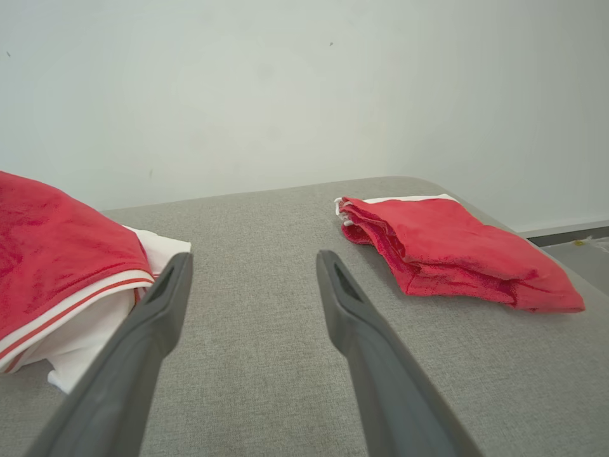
point (257, 421) vs the folded garment located at (449, 250) closest:
Point (257, 421)
camera-to-point (243, 115) distance:
600 mm
camera proximity point (151, 371) vs point (389, 311):
Point (151, 371)
3D distance between the folded garment located at (449, 250) and point (243, 115):
479 mm
line length point (389, 311) to point (207, 84):
516 mm
